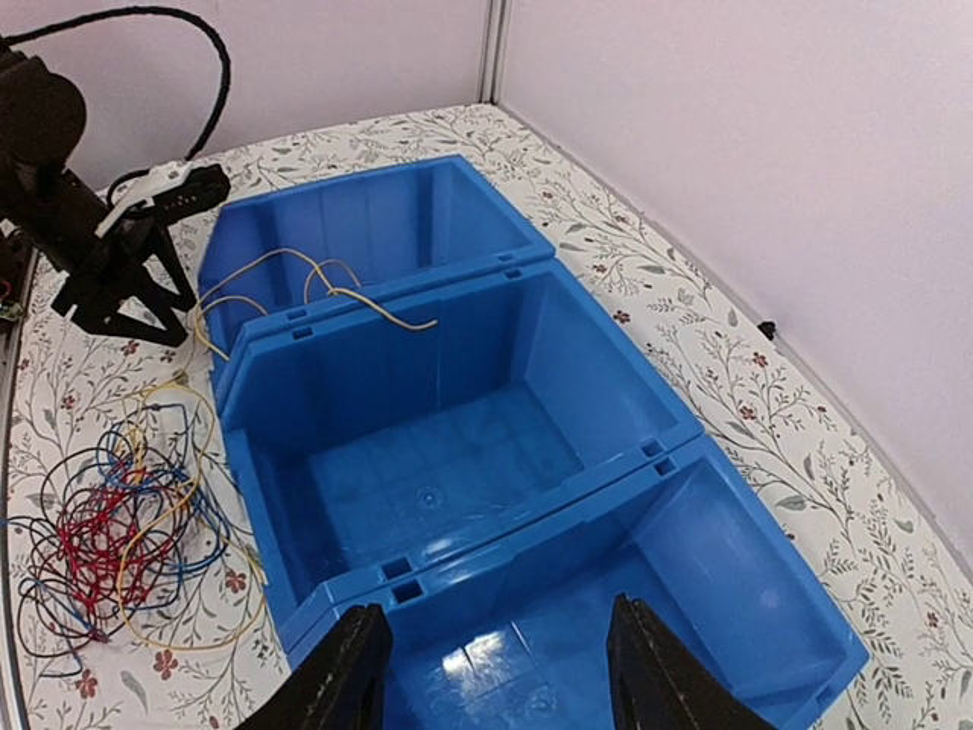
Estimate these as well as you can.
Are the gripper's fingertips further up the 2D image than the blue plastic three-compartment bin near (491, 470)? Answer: no
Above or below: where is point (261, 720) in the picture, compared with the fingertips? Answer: below
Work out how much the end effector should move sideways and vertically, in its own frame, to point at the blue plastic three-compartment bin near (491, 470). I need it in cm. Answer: right by 0.2cm, down by 13.1cm
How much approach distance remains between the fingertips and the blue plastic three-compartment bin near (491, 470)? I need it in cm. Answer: 22.5cm
